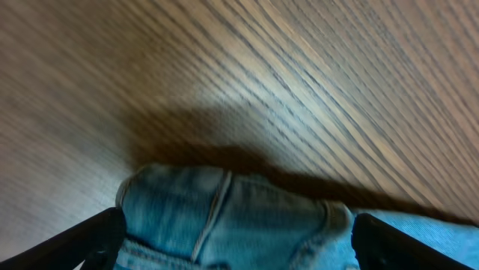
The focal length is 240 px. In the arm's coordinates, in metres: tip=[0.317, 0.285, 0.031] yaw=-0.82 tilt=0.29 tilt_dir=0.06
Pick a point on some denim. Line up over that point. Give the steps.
Denim: at (213, 220)
Where the gripper would land: (228, 191)
Gap right in the picture: about -0.008 m
Gap up in the picture: about -0.013 m
Picture right, in the arm's axes = (cos(yaw), sin(yaw)) = (cos(-0.82), sin(-0.82)) = (0.682, -0.731)
Picture up, in the arm's axes = (-sin(yaw), cos(yaw)) = (0.731, 0.682)
Move = gap right * picture right + gap up * picture up = -0.008 * (0.682, -0.731) + (-0.013) * (0.731, 0.682) = (-0.015, -0.003) m
Goal = tip + move = (0.317, 0.285) + (-0.015, -0.003) = (0.302, 0.282) m
Distance to move = sqrt((-0.015)^2 + (-0.003)^2) = 0.015 m
Already lined up (within 0.02 m)? 0.015 < 0.02, so yes
